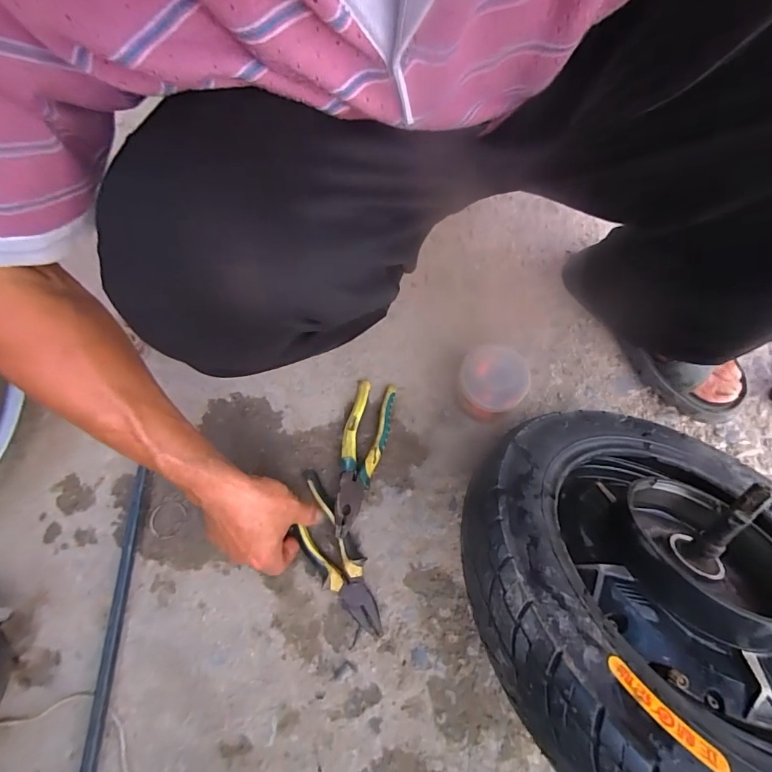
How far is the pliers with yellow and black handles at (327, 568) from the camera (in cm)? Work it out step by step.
Edge pixels: (309, 471), (379, 636)
Real size parallel to the image plane ≈ 20.7 cm
Apparent size = √((379 − 309)² + (636 − 471)²) = 179 px
Focal length ≈ 410 px
Depth = focal length × real size / apparent size = 410 × 20.7 / 179 = 47.4 cm
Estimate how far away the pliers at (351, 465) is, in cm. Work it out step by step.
Edge pixels: (370, 383), (337, 537)
Real size parallel to the image plane ≈ 19.5 cm
Apparent size = √((370 − 337)² + (537 − 383)²) = 157 px
Depth = focal length × real size / apparent size = 410 × 19.5 / 157 = 50.9 cm
